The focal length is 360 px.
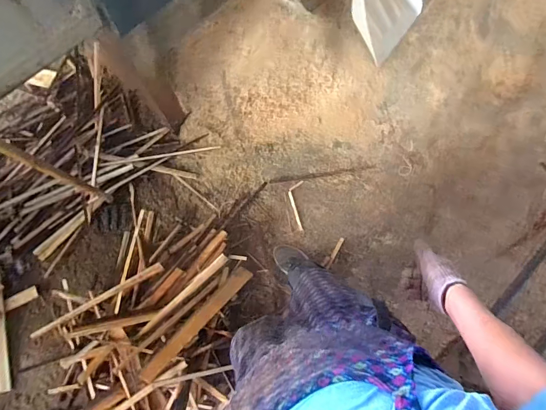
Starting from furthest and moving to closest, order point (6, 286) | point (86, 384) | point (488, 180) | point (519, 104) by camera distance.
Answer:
point (519, 104), point (488, 180), point (6, 286), point (86, 384)

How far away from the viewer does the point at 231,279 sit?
1.407 meters

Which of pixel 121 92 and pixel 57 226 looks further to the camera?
pixel 121 92

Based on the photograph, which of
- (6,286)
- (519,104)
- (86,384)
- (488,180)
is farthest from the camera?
(519,104)

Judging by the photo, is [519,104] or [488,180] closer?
[488,180]

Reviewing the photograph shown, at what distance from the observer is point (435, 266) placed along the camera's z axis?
656mm

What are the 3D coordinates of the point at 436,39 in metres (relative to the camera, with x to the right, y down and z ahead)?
(0.832, -0.843, 1.837)

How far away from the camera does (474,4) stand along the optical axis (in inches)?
74.92

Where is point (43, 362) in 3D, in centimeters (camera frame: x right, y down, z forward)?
(-80.0, 54.8, 126.0)

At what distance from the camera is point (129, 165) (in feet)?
4.952

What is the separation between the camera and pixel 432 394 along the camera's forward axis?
0.278 meters

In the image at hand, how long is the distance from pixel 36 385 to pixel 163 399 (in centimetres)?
45.4

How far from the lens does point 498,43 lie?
6.083 feet

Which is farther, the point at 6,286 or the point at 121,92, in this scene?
the point at 121,92

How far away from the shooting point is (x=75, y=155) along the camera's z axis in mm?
1464

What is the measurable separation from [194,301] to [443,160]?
1.237 m

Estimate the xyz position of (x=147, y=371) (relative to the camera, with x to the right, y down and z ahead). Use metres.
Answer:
(-0.403, 0.534, 1.157)

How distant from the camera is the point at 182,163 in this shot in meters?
1.579

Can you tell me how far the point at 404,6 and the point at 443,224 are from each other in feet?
3.526

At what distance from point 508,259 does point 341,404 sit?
1518mm

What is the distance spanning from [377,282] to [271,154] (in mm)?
711

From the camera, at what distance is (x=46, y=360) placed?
1.270m

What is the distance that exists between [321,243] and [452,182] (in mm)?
653
